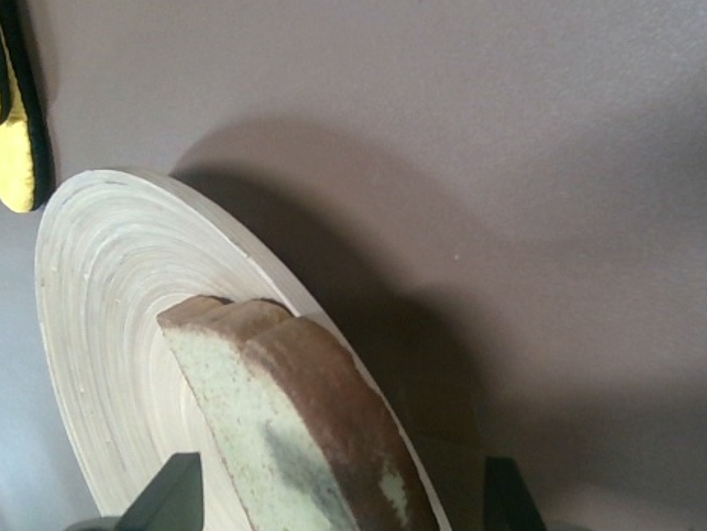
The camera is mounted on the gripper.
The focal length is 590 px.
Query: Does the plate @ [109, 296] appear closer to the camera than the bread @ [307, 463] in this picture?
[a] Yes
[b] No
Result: [b] No
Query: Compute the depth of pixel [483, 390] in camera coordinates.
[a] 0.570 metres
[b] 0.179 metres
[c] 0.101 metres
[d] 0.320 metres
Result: [b] 0.179 metres
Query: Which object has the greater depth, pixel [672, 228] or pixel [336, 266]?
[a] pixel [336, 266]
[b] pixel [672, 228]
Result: [a] pixel [336, 266]
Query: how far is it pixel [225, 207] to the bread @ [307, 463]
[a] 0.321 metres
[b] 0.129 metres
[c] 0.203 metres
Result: [b] 0.129 metres
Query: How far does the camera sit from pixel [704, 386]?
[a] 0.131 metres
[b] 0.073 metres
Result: [a] 0.131 metres
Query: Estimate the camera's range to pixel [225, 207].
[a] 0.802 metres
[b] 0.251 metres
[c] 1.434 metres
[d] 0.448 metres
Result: [b] 0.251 metres
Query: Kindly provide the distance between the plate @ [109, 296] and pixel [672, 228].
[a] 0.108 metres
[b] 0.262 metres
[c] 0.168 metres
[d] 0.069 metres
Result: [b] 0.262 metres
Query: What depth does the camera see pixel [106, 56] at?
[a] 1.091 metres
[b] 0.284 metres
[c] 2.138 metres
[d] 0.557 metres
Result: [b] 0.284 metres
